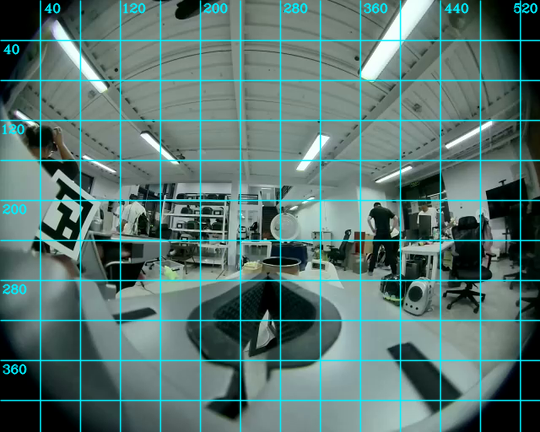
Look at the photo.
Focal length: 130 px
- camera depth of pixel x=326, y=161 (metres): 2.56
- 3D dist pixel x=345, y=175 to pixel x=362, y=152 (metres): 1.30
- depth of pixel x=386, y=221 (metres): 2.24
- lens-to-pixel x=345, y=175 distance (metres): 3.75
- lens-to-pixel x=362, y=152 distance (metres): 2.50
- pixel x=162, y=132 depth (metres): 1.89
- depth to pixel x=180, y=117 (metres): 1.65
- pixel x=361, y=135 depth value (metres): 1.76
